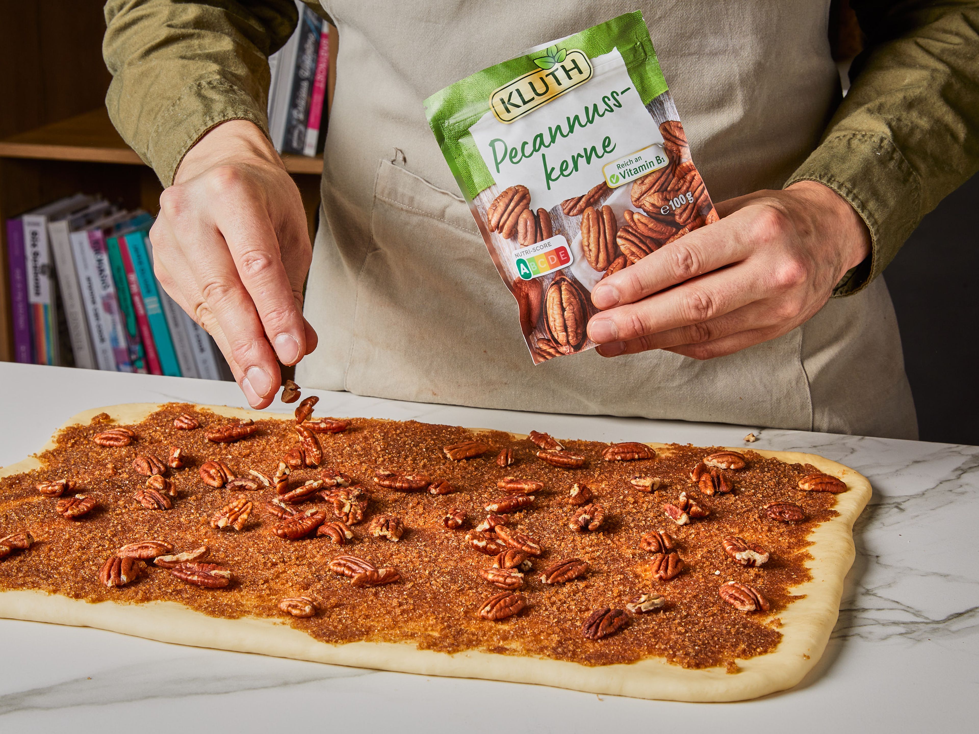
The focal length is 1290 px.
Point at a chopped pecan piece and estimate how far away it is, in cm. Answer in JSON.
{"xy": [203, 575], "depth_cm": 65.3}
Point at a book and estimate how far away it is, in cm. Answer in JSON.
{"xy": [152, 302], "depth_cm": 143.7}
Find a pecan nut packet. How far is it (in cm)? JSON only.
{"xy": [572, 170], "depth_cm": 69.7}
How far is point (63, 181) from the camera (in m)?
1.510
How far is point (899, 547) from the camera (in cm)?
71.7
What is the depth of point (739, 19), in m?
0.816
